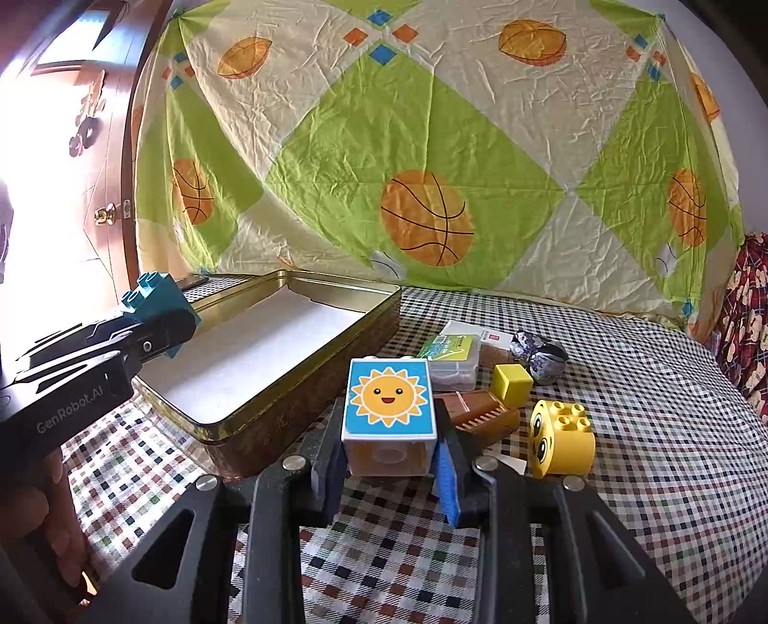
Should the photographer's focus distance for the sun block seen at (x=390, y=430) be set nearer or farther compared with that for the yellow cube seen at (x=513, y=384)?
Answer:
Nearer
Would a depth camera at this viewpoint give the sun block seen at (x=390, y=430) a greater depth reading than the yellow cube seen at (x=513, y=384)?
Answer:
No
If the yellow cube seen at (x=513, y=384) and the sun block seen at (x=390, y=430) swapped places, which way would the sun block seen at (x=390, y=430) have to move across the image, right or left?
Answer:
Right
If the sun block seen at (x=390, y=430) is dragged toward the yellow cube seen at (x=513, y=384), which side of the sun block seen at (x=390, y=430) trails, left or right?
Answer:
Left
